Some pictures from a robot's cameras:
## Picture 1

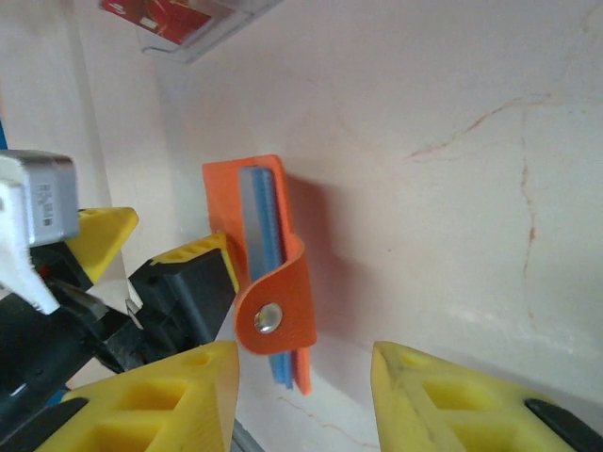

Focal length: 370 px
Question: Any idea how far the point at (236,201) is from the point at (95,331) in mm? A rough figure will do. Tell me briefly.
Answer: Straight-line distance, the point at (236,201) to the point at (95,331): 99mm.

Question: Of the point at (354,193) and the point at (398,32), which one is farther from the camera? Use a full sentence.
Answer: Of the point at (398,32) and the point at (354,193), the more distant from the viewpoint is the point at (354,193).

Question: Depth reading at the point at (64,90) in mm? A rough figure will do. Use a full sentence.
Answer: The distance from the camera to the point at (64,90) is 625mm.

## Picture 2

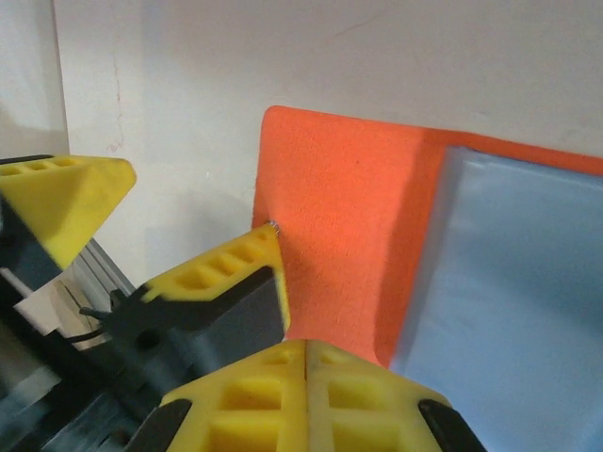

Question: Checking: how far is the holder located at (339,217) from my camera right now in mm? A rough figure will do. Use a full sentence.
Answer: The distance from the camera to the holder located at (339,217) is 163mm.

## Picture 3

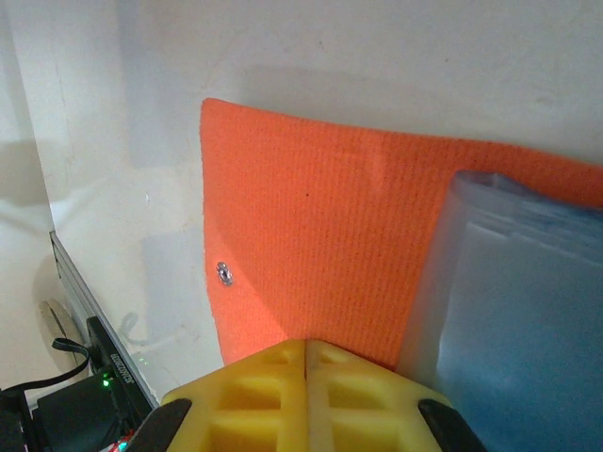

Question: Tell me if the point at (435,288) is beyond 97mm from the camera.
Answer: No

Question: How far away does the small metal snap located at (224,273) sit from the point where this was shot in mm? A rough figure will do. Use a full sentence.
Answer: In camera coordinates, the small metal snap located at (224,273) has a depth of 124mm.

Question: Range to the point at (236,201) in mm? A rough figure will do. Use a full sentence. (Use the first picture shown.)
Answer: Relative to the camera, the point at (236,201) sits at a depth of 214mm.

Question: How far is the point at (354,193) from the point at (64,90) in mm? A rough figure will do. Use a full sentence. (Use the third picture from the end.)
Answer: The vector from the point at (354,193) to the point at (64,90) has a length of 673mm.

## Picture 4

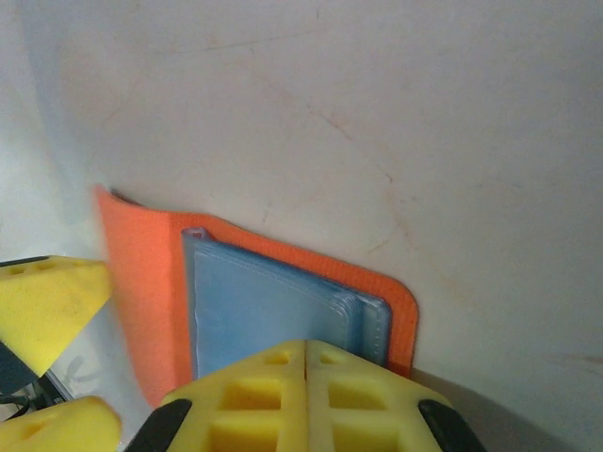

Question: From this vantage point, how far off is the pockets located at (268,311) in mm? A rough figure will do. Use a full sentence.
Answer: From the look of it, the pockets located at (268,311) are 101mm from the camera.

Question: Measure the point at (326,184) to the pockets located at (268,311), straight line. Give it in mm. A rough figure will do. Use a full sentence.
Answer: The vector from the point at (326,184) to the pockets located at (268,311) has a length of 39mm.

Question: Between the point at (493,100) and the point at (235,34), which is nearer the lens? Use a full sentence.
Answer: Measured from the camera, the closer of the point at (235,34) and the point at (493,100) is the point at (493,100).

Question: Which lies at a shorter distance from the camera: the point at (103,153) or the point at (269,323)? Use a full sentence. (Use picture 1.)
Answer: Between the point at (103,153) and the point at (269,323), the lens is nearest to the point at (269,323).

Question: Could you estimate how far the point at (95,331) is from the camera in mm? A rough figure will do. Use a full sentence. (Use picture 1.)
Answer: Along the camera's viewing axis, the point at (95,331) is 184mm out.

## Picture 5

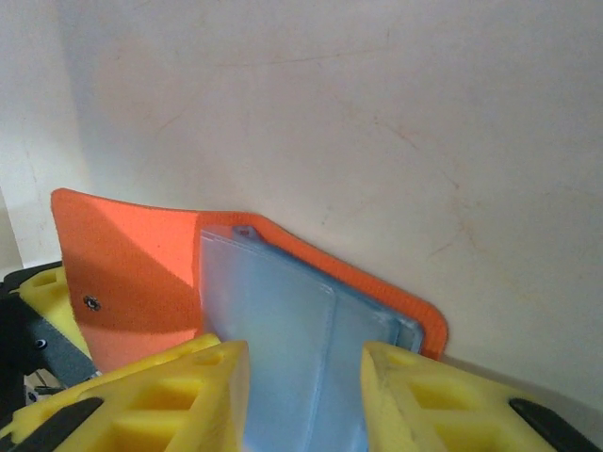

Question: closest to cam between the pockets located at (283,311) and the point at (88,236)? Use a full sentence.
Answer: Out of the pockets located at (283,311) and the point at (88,236), closest to the camera is the pockets located at (283,311).

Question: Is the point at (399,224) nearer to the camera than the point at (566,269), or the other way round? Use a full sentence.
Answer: Looking at the point at (566,269) and the point at (399,224), what sits nearer the lens is the point at (566,269).

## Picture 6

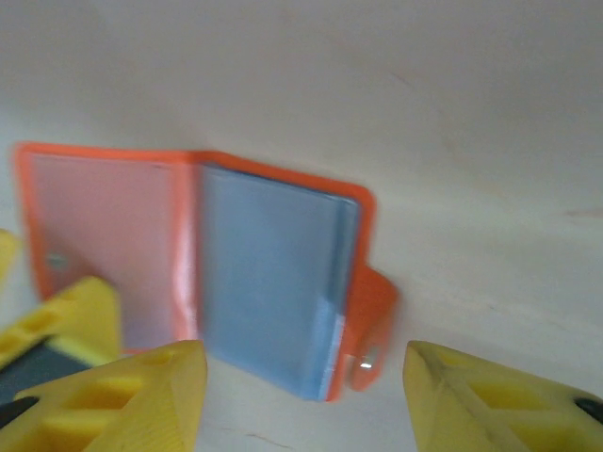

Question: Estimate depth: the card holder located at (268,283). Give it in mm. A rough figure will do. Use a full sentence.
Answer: The distance from the camera to the card holder located at (268,283) is 156mm.

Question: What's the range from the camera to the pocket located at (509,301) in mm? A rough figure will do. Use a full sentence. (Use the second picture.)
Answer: The pocket located at (509,301) appears at a camera distance of 119mm.

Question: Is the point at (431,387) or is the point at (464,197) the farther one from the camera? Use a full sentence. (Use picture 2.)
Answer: When the point at (431,387) and the point at (464,197) are compared by camera distance, the farther is the point at (431,387).

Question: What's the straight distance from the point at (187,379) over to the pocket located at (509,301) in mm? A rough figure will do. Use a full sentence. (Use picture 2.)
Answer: The distance from the point at (187,379) to the pocket located at (509,301) is 102mm.

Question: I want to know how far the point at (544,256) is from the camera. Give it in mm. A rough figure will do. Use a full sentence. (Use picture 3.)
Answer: The point at (544,256) has a depth from the camera of 52mm.

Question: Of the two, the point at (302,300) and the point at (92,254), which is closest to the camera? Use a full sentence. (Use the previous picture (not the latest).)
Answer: Between the point at (302,300) and the point at (92,254), the one more in the foreground is the point at (302,300).

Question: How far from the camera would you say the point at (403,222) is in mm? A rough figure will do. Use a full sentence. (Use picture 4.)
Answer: Along the camera's viewing axis, the point at (403,222) is 75mm out.

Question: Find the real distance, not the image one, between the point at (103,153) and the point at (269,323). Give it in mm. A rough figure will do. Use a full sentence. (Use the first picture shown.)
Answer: From the point at (103,153) to the point at (269,323) it is 611mm.

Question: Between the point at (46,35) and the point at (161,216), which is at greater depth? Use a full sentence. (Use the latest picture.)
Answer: Between the point at (46,35) and the point at (161,216), the one lying at greater depth is the point at (46,35).

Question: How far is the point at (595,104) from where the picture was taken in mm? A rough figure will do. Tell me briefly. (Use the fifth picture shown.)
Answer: The point at (595,104) appears at a camera distance of 61mm.

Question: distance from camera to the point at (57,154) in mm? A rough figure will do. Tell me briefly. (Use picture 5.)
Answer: The point at (57,154) appears at a camera distance of 278mm.

